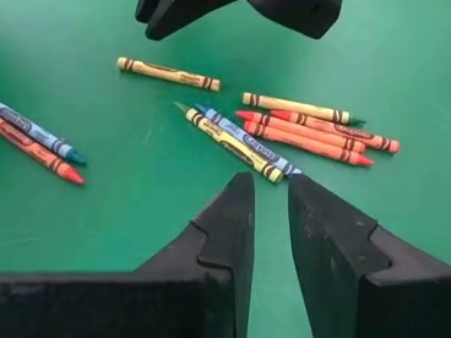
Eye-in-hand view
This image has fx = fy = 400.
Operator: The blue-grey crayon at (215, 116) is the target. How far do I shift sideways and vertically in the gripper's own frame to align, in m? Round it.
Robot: left: 0.03, down: 0.04
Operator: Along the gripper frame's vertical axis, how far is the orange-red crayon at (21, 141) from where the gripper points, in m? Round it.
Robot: down: 0.05
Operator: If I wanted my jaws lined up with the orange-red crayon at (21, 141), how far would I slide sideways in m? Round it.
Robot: left: 0.15
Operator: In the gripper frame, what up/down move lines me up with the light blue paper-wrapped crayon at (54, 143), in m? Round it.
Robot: down: 0.05
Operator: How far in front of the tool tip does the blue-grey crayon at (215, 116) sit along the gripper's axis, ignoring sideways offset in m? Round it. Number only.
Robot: 0.16
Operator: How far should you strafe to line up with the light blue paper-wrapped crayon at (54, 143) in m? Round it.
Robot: left: 0.13
